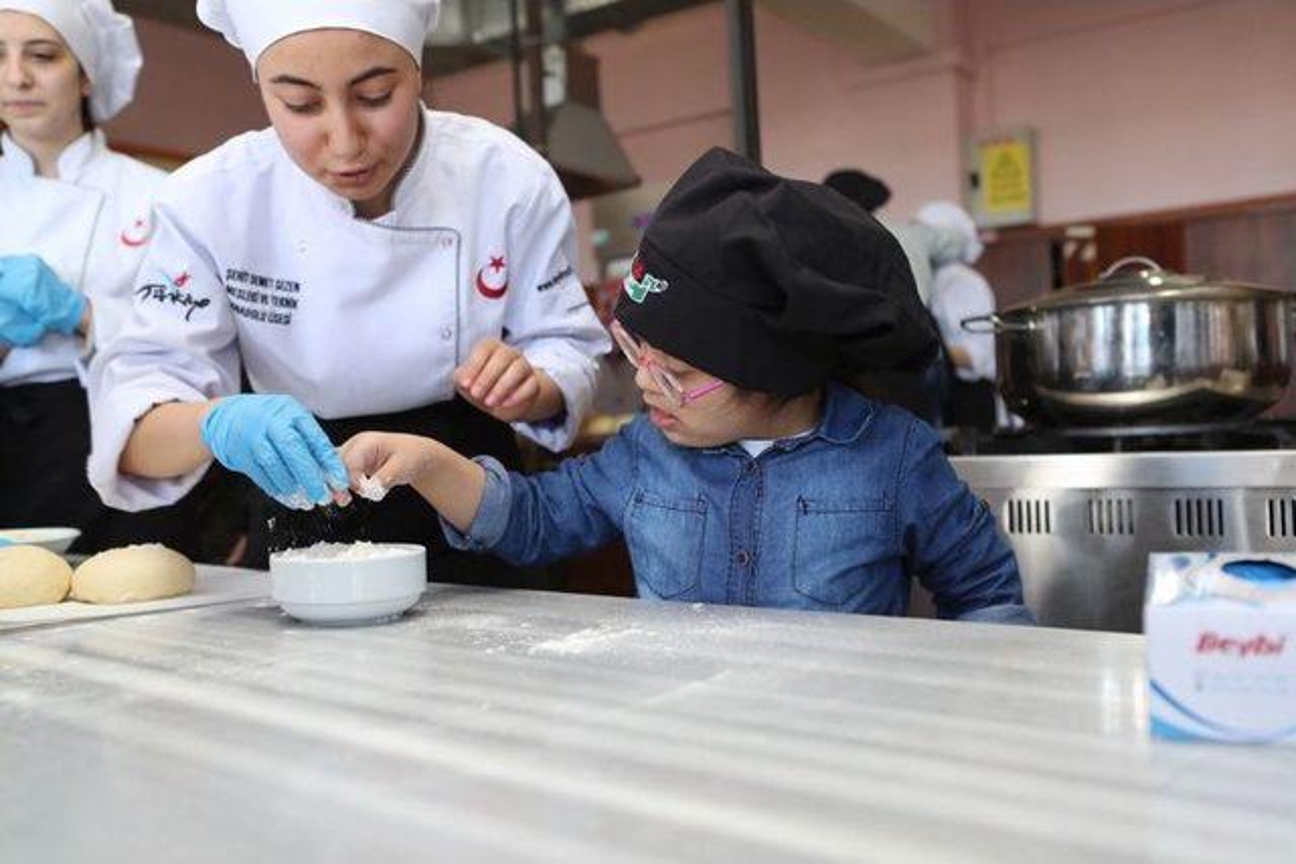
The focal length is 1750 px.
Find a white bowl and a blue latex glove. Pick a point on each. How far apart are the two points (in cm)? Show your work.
White bowl: pixel (349, 581), depth ≈ 151.0 cm
Blue latex glove: pixel (276, 448), depth ≈ 161.6 cm
Gap across the image ≈ 14.3 cm
Depth gap = 161.6 - 151.0 = 10.6 cm
Straight-line distance = √(gap across the image² + depth gap²) = √(14.3² + 10.6²) = 17.8 cm
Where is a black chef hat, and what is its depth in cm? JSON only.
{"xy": [774, 282], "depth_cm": 162.0}
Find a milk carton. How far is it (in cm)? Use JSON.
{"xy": [1222, 646], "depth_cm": 112.5}
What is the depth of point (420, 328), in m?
1.945
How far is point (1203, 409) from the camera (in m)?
1.948
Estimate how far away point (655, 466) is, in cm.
183.1
